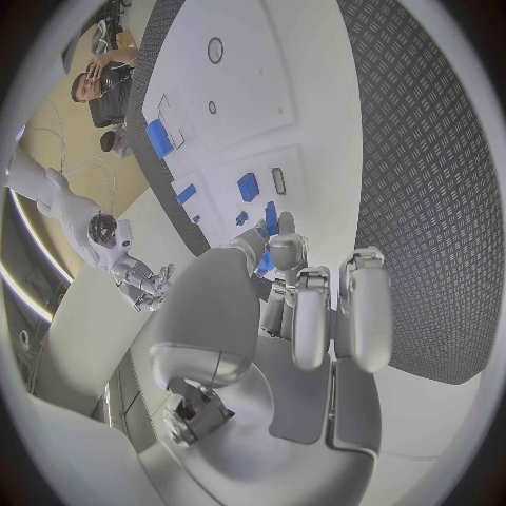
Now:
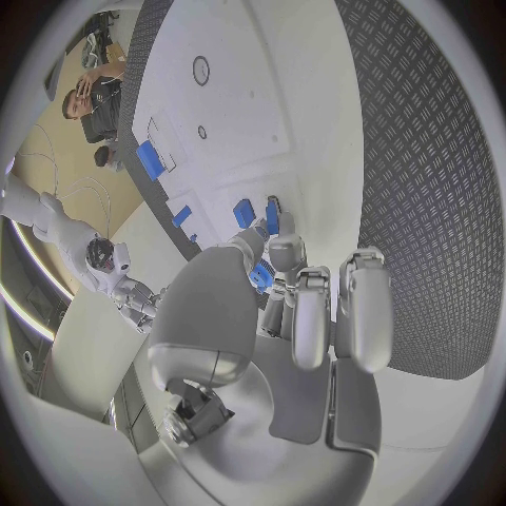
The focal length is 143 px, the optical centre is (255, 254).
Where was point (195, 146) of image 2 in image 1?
[204, 121]
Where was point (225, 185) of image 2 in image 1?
[231, 160]
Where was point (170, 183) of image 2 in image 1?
[176, 163]
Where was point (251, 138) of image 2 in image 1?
[258, 111]
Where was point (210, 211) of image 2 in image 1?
[214, 189]
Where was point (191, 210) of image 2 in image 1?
[195, 188]
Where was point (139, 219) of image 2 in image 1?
[143, 205]
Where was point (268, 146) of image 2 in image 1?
[274, 118]
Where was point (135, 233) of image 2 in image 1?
[138, 219]
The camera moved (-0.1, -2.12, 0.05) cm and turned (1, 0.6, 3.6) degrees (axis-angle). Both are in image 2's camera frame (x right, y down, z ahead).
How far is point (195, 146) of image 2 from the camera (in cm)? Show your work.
Match in image 1: (204, 121)
Lens distortion: too large to triangulate
Estimated depth ≈ 14.2 cm
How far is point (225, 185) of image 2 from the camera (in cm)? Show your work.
Match in image 1: (231, 160)
Lens distortion: too large to triangulate
Estimated depth ≈ 15.8 cm
